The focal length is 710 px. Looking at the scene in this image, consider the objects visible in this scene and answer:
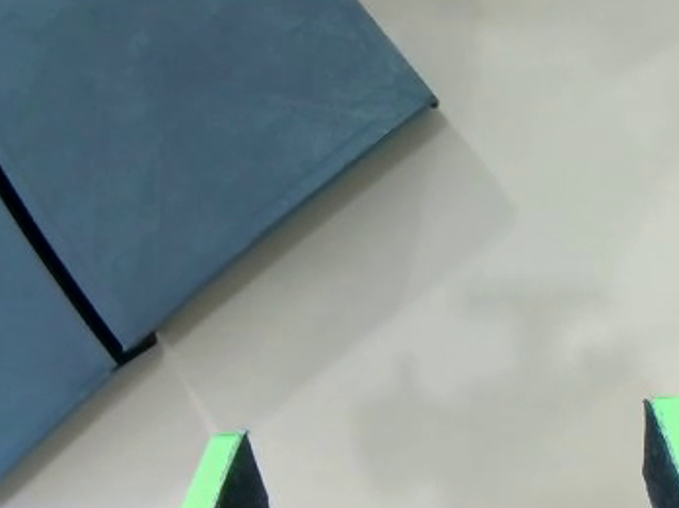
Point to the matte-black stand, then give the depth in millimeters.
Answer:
(168,86), 362 millimeters

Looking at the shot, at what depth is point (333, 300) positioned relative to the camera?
1.338 feet

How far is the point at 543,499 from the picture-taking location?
0.360 m

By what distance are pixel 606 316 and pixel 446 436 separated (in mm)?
110

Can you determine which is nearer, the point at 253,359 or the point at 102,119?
the point at 102,119

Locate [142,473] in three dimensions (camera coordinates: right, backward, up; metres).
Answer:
(-0.129, -0.429, -0.140)

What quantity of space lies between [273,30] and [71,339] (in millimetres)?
200

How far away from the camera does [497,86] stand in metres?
0.397

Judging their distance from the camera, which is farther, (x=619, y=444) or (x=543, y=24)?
(x=543, y=24)

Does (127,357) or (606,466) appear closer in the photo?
(606,466)

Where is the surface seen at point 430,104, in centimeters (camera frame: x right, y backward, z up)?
(4.5, -34.5, 7.5)

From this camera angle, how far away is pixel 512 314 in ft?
1.241

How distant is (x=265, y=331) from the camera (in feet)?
1.369

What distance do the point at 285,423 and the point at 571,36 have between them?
284 mm

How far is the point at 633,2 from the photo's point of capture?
14.98 inches

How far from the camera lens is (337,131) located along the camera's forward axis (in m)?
0.351

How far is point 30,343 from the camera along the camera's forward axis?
1.248ft

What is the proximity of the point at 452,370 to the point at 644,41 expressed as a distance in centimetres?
22.3
